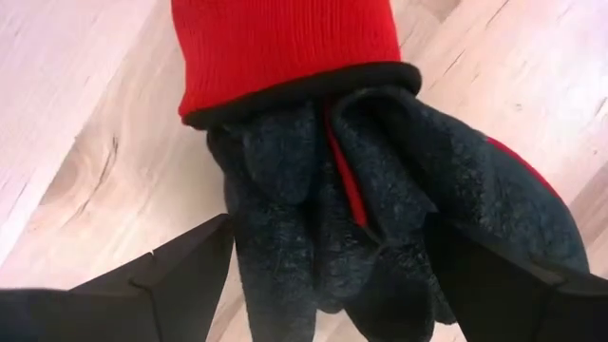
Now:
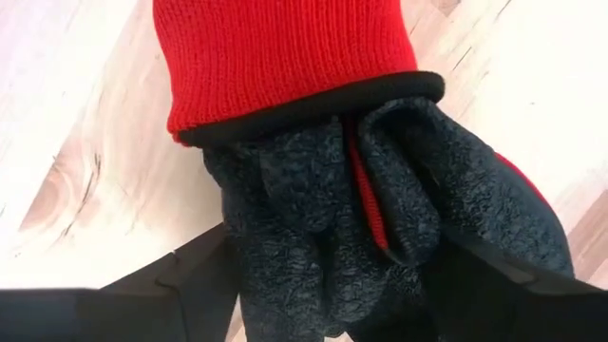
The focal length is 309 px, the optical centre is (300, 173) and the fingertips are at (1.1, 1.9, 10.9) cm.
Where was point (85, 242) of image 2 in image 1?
[100, 218]
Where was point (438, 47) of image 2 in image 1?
[431, 52]
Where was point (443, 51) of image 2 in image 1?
[435, 55]
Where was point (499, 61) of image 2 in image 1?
[488, 65]
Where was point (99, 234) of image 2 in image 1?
[113, 211]
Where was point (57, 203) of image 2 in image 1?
[76, 181]
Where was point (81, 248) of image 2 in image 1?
[96, 223]
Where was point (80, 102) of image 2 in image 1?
[101, 89]
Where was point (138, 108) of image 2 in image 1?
[154, 96]
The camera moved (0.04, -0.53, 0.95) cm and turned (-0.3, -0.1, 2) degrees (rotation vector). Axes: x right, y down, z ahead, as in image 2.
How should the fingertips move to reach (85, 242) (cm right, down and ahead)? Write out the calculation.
In image 1: (100, 218)
Lens distortion: small
Corrected for the turn = (100, 218) rotated by (0.3, 0.1, -2) degrees = (103, 223)
Shift in y = 223 − 242 = -19 px
Pixels from centre = 223 − 173 = 50 px
Depth = (focal length × move down − pixels from centre × move ahead) / shift = (309 × (-0.53) − 50 × 0.95) / (-19) = (-163.77 − 47.5) / (-19) = -211.27 / (-19) = 11.1 cm
Right of the camera = (x − centre x) × depth / focal length = (85 − 300) × 11.1 / 309 = -7.7 cm
Down from the camera = (y − centre y) × depth / focal length = (242 − 173) × 11.1 / 309 = 2.5 cm
Offset = (right, down, depth) − fingertips = (-7.7, 2.5, 11.1) − (1.1, 1.9, 10.9) = (-8.8, 0.6, 0.2) cm
Between the fingers? no
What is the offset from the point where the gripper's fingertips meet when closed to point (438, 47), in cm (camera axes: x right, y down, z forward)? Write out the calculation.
In image 1: (431, 52)
Lens distortion: small
Corrected for the turn = (431, 52) rotated by (0.3, 0.1, -2) degrees = (428, 46)
Shift in x = 428 − 438 = -10 px
Pixels from centre = 428 − 300 = 128 px
Depth = (focal length × move right − pixels from centre × move ahead) / shift = (309 × 0.04 − 128 × 0.95) / (-10) = (12.36 − 121.6) / (-10) = -109.24 / (-10) = 10.9 cm
Right of the camera = (x − centre x) × depth / focal length = (438 − 300) × 10.9 / 309 = 4.9 cm
Down from the camera = (y − centre y) × depth / focal length = (47 − 173) × 10.9 / 309 = -4.4 cm
Offset = (right, down, depth) − fingertips = (4.9, -4.4, 10.9) − (1.1, 1.9, 10.9) = (3.8, -6.3, 0.0) cm
Between the fingers? no
